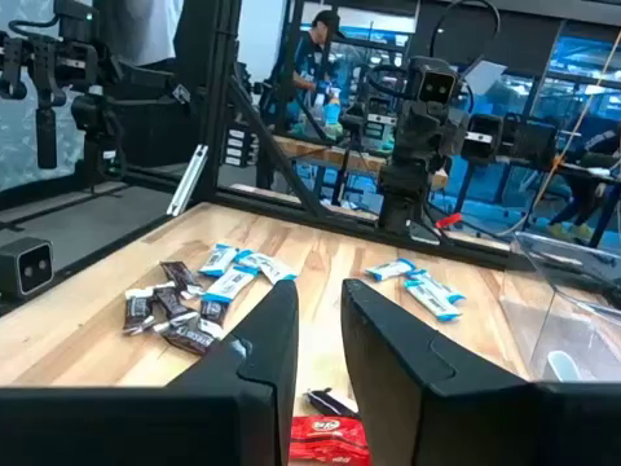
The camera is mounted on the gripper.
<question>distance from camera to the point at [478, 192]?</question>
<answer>~4652 millimetres.</answer>
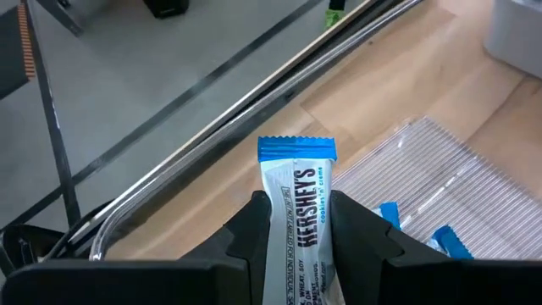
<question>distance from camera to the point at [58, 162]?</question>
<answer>~1668 millimetres.</answer>
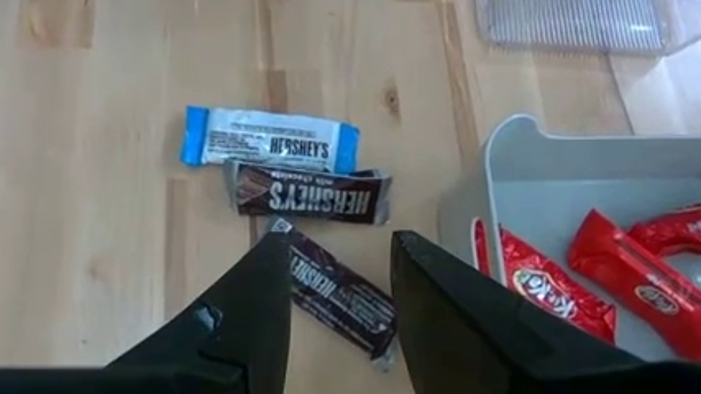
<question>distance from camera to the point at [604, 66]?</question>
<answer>~342 millimetres.</answer>
